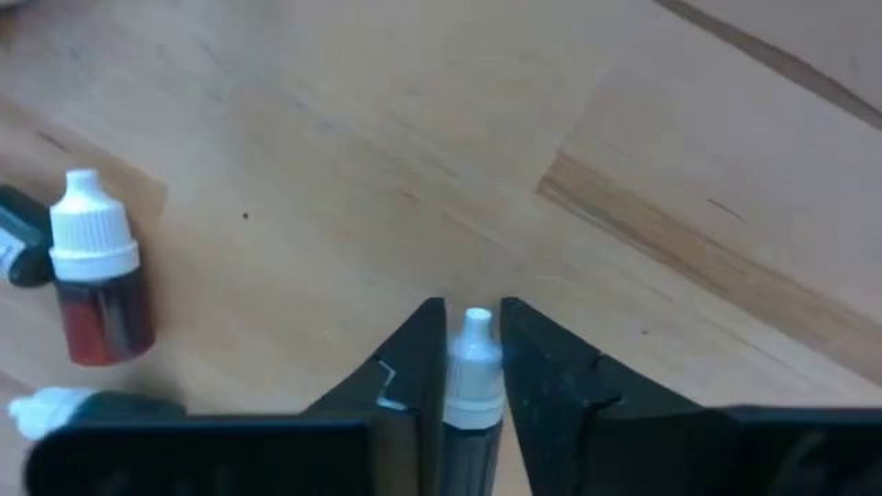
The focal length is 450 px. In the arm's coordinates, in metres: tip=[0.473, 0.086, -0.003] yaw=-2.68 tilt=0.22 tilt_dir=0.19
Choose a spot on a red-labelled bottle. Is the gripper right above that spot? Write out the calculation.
Red-labelled bottle: pixel (97, 261)
Spot straight below the gripper: (482, 323)
Gap right in the picture ≈ -0.088 m
Gap up in the picture ≈ 0.016 m
Picture right, in the arm's axes = (cos(yaw), sin(yaw)) = (cos(-2.68), sin(-2.68)) = (-0.895, -0.445)
Picture up, in the arm's axes = (-sin(yaw), cos(yaw)) = (0.445, -0.895)
Move = gap right · picture right + gap up · picture up = -0.088 · (-0.895, -0.445) + 0.016 · (0.445, -0.895) = (0.086, 0.025) m
Goal = tip + move = (0.473, 0.086) + (0.086, 0.025) = (0.559, 0.111) m
Distance to move = √(0.086² + 0.025²) = 0.090 m
Lined up (within 0.02 m)? 0.090 ≥ 0.02, so no
